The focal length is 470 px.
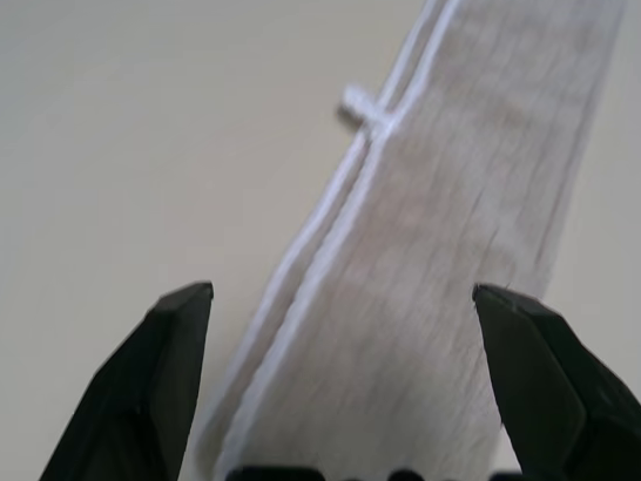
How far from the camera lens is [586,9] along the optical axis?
0.319 meters

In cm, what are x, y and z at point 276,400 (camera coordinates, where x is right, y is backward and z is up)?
(-2.1, -22.0, -7.6)

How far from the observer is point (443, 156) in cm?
25.9

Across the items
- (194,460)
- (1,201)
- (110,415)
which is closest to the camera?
(110,415)

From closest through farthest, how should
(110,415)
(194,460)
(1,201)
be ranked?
(110,415) < (194,460) < (1,201)

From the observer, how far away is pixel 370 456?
20.7cm

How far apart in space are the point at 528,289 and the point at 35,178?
31.2 centimetres

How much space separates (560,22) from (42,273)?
366 mm

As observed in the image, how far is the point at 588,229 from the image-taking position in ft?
0.815

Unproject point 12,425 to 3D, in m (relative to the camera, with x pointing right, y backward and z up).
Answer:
(-0.160, -0.231, -0.096)

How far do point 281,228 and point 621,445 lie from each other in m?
0.210

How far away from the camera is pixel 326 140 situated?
0.958 ft

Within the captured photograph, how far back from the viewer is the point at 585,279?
0.236 metres

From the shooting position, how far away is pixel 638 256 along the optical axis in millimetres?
239

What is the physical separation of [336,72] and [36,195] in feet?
0.710

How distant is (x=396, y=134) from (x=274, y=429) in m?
0.171

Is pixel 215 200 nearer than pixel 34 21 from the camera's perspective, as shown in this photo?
Yes

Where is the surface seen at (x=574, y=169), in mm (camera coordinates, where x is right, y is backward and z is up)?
(141, -265, 40)

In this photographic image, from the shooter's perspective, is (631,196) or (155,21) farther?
(155,21)

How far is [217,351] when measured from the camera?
0.780 feet

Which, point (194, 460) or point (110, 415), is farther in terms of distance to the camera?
point (194, 460)

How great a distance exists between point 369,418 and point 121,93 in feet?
0.919

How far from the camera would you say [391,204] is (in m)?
0.251
